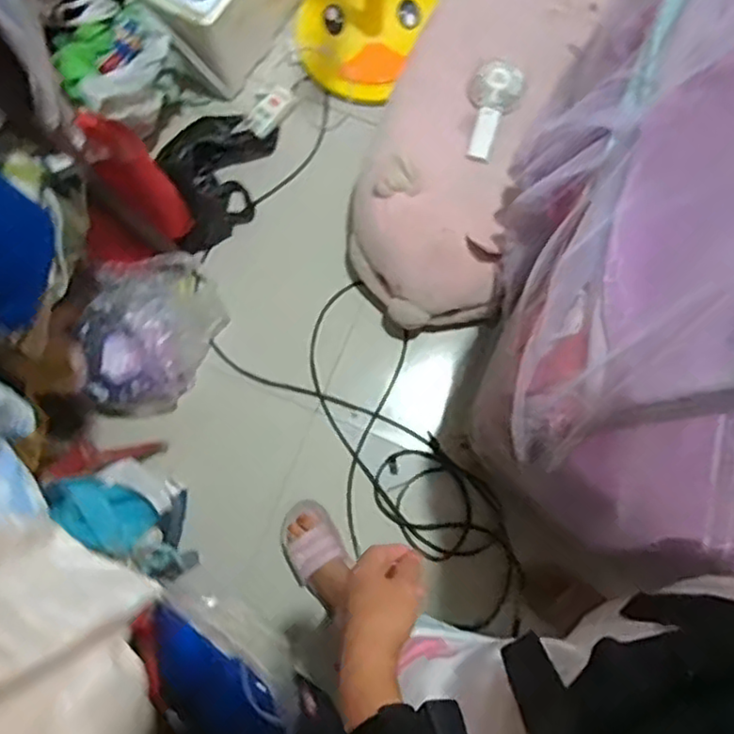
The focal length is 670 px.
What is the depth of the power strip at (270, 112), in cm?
135.0
